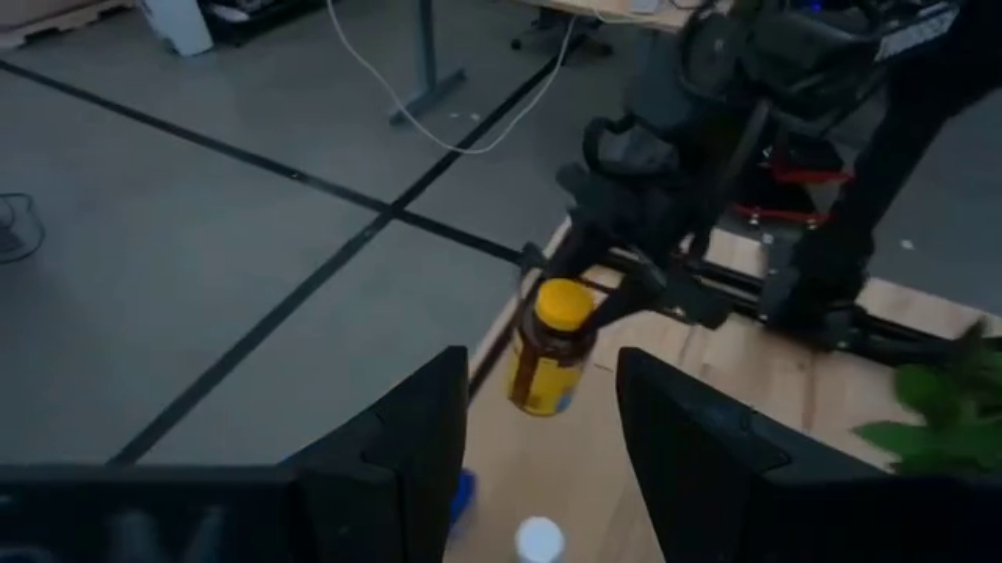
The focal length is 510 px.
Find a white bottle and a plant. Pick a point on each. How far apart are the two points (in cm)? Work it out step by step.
White bottle: at (540, 537), depth ≈ 43.0 cm
Plant: at (951, 391), depth ≈ 26.2 cm
Gap in the image plane ≈ 25.7 cm
Depth gap = 43.0 - 26.2 = 16.8 cm
Total distance = √(gap in the image plane² + depth gap²) = √(25.7² + 16.8²) = 30.7 cm
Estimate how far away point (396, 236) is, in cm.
214.1
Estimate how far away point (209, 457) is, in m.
1.447
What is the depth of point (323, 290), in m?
1.914
